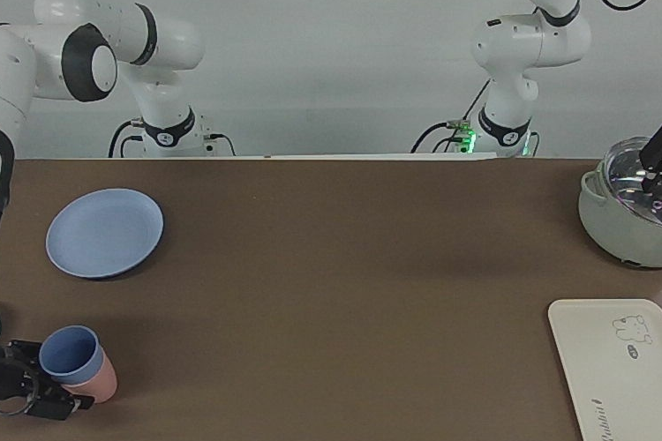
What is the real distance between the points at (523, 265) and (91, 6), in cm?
89.5
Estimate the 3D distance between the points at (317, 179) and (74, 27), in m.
0.55
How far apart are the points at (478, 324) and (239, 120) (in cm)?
127.3
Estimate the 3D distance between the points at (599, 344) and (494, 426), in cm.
25.9
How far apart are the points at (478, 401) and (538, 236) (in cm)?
39.7
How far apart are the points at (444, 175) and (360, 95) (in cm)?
75.0
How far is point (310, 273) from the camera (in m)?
1.07
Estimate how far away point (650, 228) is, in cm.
98.5
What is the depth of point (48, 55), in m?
0.80
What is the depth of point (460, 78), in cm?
182.2
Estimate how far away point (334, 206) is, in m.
1.17
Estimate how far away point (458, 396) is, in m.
0.92
